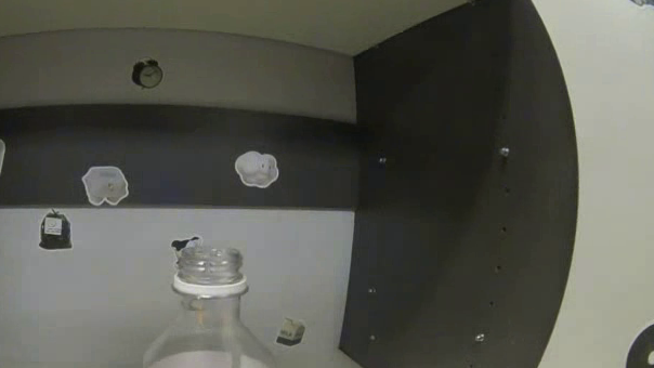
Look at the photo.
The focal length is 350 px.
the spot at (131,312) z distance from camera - 11.1 inches
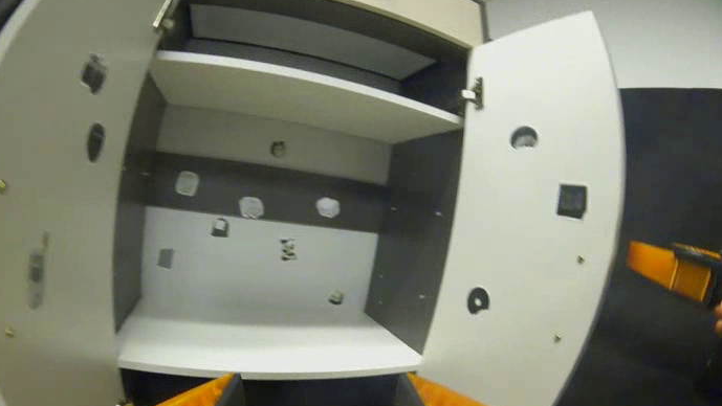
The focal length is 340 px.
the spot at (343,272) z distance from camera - 27.3 inches
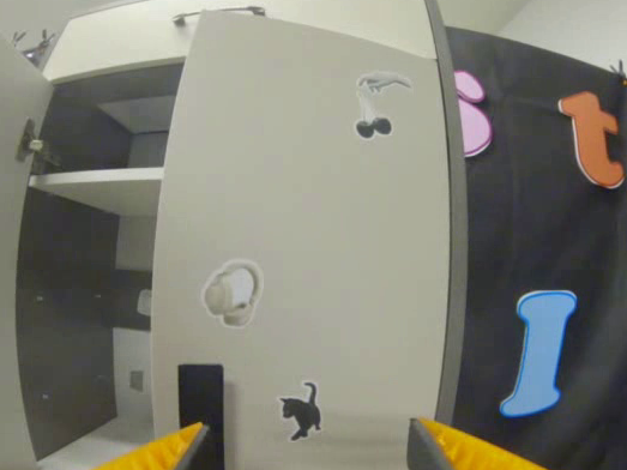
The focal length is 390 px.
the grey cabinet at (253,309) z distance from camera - 11.8 inches
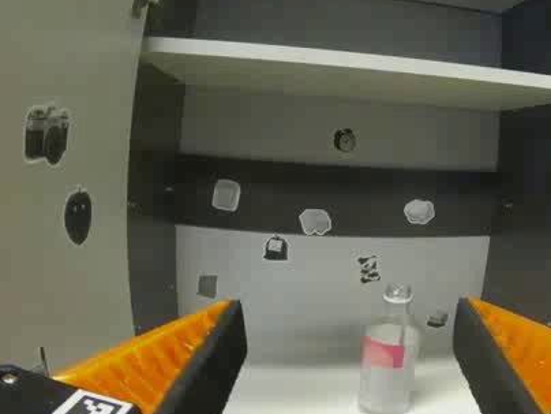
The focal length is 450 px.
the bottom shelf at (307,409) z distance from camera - 18.4 inches
